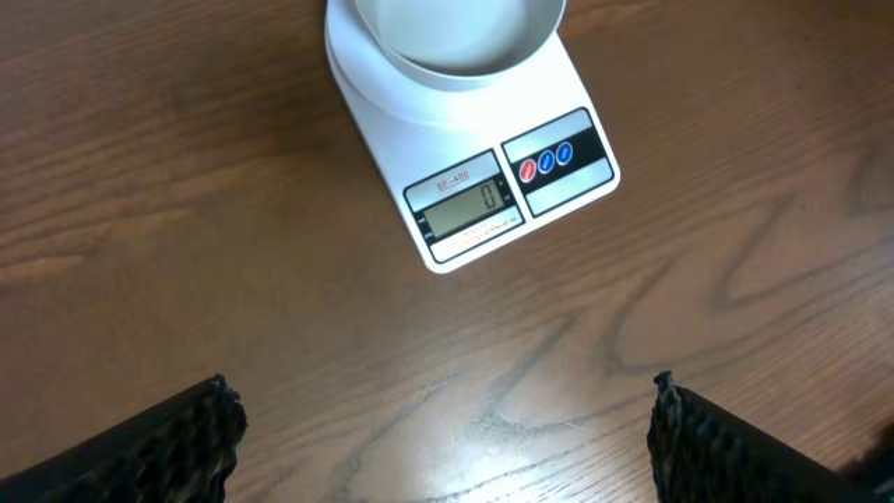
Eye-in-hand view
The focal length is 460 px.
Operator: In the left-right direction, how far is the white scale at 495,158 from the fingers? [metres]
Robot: Estimate: 0.029m right.
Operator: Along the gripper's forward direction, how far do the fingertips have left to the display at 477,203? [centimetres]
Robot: 21.6cm forward.
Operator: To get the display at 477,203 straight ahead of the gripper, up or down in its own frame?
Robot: Move down.
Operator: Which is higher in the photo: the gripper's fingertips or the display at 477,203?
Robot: In the photo, the display at 477,203 appears higher than the gripper's fingertips.
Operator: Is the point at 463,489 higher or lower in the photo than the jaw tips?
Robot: The point at 463,489 is lower in the photo.
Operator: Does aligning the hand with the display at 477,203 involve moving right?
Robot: Yes.
